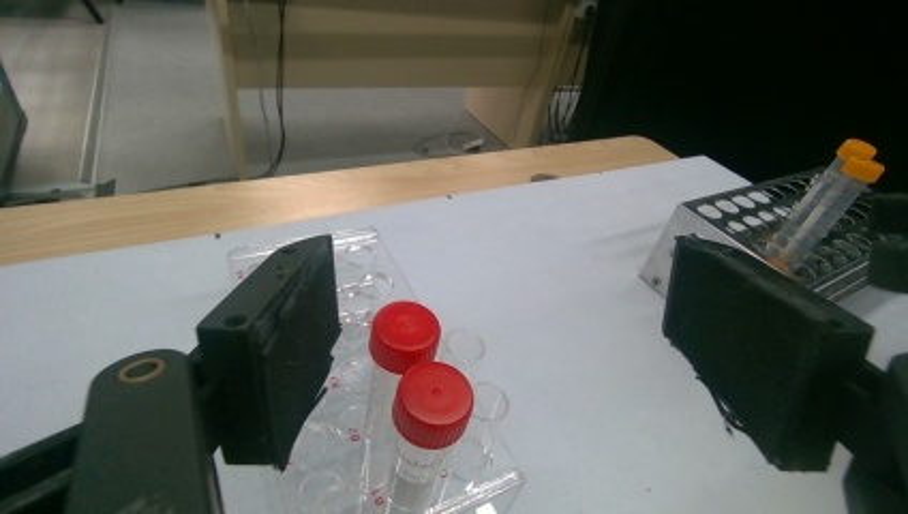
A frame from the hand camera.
A robot must accept the correct claim about distance to the camera. Which does it accept: the red cap near (433, 401) is nearer or the orange cap near (861, 168) is nearer?
Answer: the red cap is nearer
After rotating the image 360 degrees, does the orange cap near (861, 168) appear to the left of the red cap near (433, 401)?
Answer: no
Listing the orange cap near (861, 168) and the red cap near (433, 401) by position from left to right, someone accidentally reversed the order. Which ended up first, the orange cap near (861, 168) or the red cap near (433, 401)?
Answer: the orange cap
